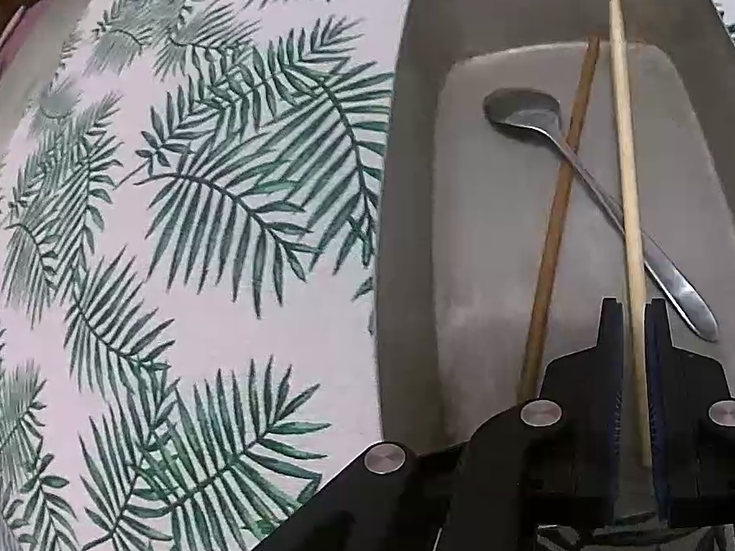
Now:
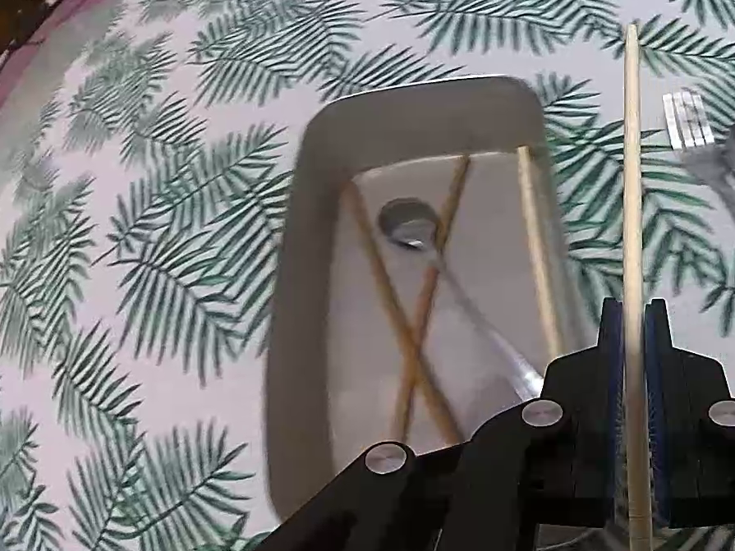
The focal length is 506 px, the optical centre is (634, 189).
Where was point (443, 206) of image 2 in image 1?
[573, 93]
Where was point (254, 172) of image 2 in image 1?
[324, 67]
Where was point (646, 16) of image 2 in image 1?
out of view
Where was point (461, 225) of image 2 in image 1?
[592, 114]
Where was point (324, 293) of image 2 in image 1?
[428, 189]
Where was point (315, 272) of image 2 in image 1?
[421, 161]
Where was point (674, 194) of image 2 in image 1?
out of view
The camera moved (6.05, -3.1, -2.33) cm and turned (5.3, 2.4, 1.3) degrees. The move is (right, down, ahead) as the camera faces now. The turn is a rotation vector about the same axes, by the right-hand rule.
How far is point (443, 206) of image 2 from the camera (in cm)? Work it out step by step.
Same point in image 1: (573, 93)
Lens distortion: too large to triangulate
Estimated depth ≈ 25.1 cm
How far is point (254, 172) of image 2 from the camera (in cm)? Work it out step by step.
Same point in image 1: (324, 67)
Lens distortion: too large to triangulate
Estimated depth ≈ 25.3 cm
